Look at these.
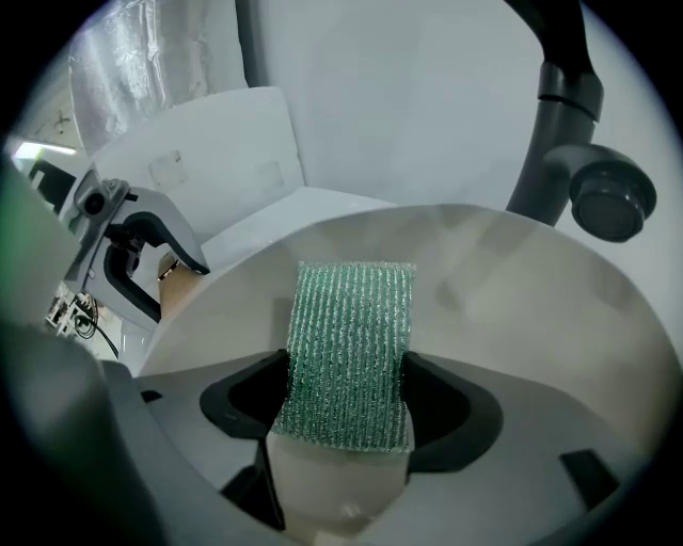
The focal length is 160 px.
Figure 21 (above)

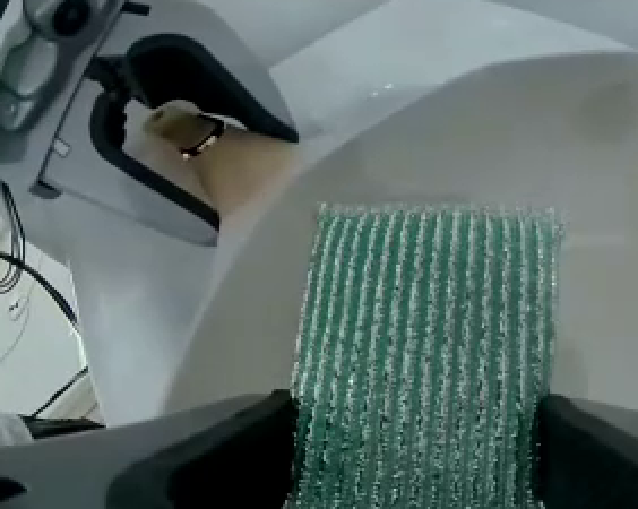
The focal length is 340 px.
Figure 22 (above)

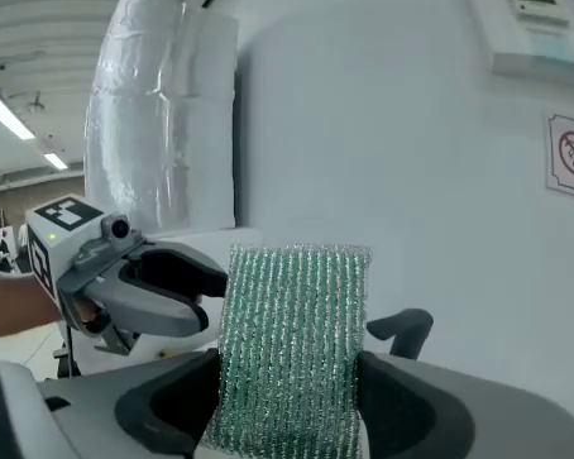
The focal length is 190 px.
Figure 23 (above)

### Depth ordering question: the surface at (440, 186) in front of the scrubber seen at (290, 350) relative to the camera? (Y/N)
N

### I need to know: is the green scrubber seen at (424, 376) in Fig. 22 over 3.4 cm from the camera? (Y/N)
Y

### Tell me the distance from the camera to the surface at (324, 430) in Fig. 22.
approx. 8.6 cm

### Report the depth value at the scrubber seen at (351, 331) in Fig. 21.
approx. 8.6 cm

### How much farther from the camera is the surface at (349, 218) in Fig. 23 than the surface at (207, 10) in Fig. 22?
21.4 cm

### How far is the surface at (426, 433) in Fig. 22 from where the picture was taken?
approx. 7.8 cm

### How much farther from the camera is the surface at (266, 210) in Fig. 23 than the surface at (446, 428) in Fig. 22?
44.1 cm

